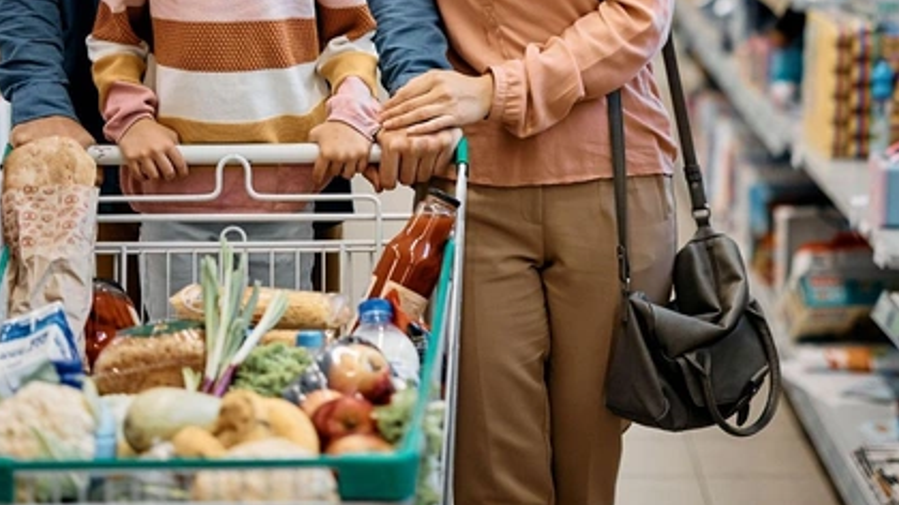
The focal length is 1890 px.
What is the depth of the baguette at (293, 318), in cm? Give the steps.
Edges: (171, 301), (352, 314)
True size ≈ 22.3 cm
Apparent size = √((352 - 171)² + (314 - 301)²) = 181 px
Depth = focal length · true size / apparent size = 1890 · 22.3 / 181 = 232.9 cm
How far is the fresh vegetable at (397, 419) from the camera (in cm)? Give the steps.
Edges: (412, 387), (390, 444)
True size ≈ 6.3 cm
Apparent size = √((412 - 390)² + (444 - 387)²) = 61 px
Depth = focal length · true size / apparent size = 1890 · 6.3 / 61 = 195.2 cm
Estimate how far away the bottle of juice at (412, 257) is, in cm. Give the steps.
Edges: (438, 181), (399, 328)
True size ≈ 19.3 cm
Apparent size = √((438 - 399)² + (328 - 181)²) = 152 px
Depth = focal length · true size / apparent size = 1890 · 19.3 / 152 = 240.0 cm
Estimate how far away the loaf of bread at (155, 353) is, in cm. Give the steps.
Edges: (93, 368), (204, 349)
True size ≈ 13.0 cm
Apparent size = √((204 - 93)² + (368 - 349)²) = 113 px
Depth = focal length · true size / apparent size = 1890 · 13.0 / 113 = 217.4 cm
